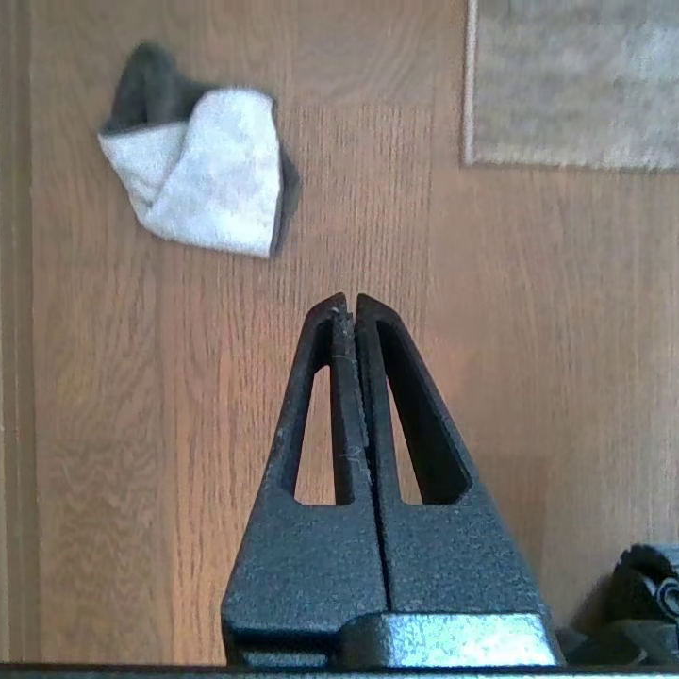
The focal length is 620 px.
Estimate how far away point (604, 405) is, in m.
0.59
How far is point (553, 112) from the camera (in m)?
0.55
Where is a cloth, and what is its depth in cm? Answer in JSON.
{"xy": [190, 144], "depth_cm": 52.7}
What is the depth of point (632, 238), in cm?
56.9
